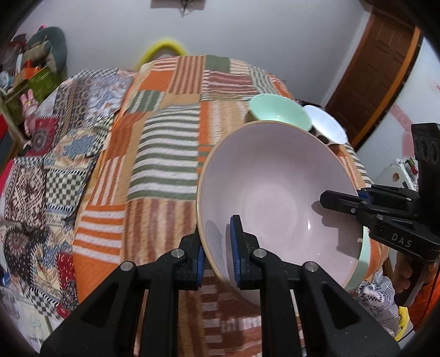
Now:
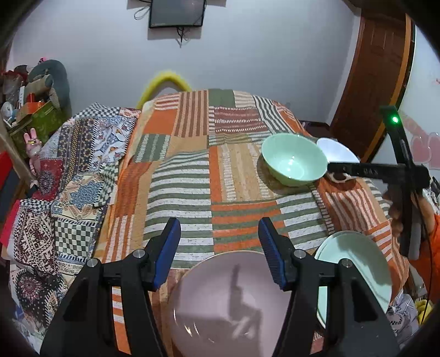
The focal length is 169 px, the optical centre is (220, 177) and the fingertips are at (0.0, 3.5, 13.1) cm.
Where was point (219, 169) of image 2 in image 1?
[208, 118]
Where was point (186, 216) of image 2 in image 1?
[173, 154]
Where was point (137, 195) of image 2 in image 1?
[129, 139]
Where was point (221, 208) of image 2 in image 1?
[207, 149]
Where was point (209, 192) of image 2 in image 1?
[198, 136]
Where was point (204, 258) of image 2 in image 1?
[188, 190]
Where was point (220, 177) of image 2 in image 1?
[209, 125]
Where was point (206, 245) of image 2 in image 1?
[190, 180]
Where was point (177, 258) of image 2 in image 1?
[163, 189]
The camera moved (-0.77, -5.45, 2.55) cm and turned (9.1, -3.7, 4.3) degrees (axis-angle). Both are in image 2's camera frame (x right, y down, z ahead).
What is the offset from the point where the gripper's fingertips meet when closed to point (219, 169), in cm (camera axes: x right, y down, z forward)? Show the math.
In image 1: (208, 118)
Lens distortion: too large to triangulate
Depth by eye ≈ 34.8 cm
Right of the camera ≈ -0.4 cm
Down from the camera ≈ -1.6 cm
Offset = (right, down, depth) − fingertips = (-0.4, -1.6, 34.8) − (0.0, 3.5, 13.1) = (-0.4, -5.1, 21.7) cm
Between the fingers? no
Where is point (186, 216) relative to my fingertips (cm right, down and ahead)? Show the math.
In image 1: (173, 154)
Lens distortion: too large to triangulate
Depth by eye ≈ 27.1 cm
Right of the camera ≈ -5.6 cm
Down from the camera ≈ 6.5 cm
Offset = (right, down, depth) − fingertips = (-5.6, 6.5, 27.1) − (0.0, 3.5, 13.1) = (-5.6, 3.0, 14.0) cm
Between the fingers? no
